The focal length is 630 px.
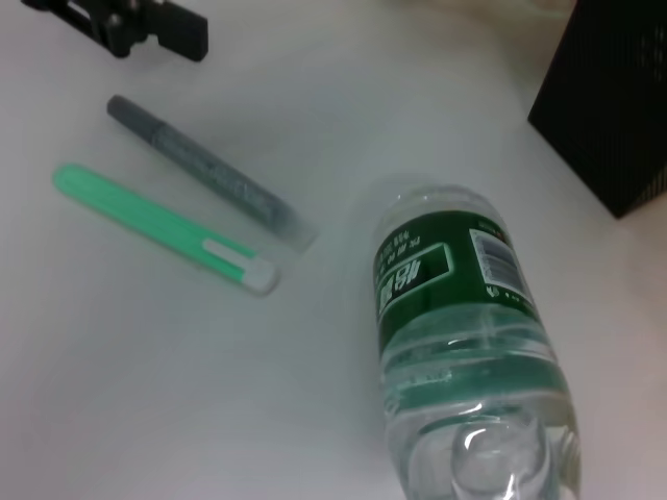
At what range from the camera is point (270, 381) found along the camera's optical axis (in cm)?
28.7

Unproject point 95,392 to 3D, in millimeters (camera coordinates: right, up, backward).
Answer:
(-110, -63, -286)

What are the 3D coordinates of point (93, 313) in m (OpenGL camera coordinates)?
(-0.117, -0.029, -0.302)

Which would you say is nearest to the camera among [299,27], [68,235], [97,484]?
[97,484]

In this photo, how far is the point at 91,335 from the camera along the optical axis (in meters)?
0.30

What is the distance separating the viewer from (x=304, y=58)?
0.36 m

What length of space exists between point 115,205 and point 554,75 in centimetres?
22.3

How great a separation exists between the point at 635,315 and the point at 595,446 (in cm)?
6.6

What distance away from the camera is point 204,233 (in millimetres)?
307

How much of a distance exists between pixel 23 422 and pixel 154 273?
0.09m

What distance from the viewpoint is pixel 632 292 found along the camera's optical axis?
30.3cm

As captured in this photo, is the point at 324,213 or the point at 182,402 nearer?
the point at 182,402

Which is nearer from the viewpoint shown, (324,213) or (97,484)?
(97,484)

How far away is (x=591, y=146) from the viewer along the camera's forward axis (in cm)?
30.5

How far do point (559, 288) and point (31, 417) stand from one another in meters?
0.25

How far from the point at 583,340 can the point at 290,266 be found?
0.466 ft

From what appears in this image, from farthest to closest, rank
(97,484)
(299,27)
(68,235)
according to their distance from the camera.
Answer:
(299,27) → (68,235) → (97,484)

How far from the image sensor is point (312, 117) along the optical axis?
348mm

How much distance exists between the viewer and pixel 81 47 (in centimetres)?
37.0

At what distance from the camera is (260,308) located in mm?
302

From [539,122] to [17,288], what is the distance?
10.80 inches

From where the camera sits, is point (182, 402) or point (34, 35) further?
point (34, 35)

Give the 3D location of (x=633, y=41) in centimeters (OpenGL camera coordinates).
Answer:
(11.4, 8.2, -24.9)
